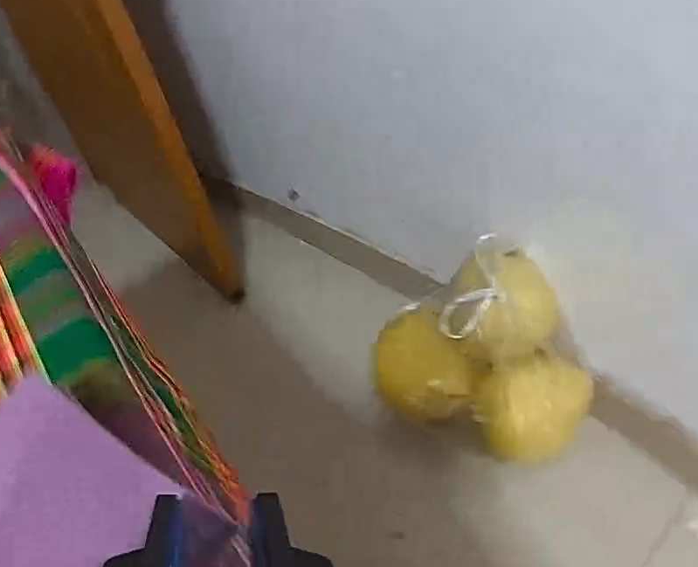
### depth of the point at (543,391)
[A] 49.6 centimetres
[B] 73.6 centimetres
B

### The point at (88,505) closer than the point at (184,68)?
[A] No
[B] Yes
B

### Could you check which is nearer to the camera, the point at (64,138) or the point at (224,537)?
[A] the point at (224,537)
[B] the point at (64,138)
A

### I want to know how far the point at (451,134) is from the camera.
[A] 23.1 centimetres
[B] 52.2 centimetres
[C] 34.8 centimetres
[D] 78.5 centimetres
D

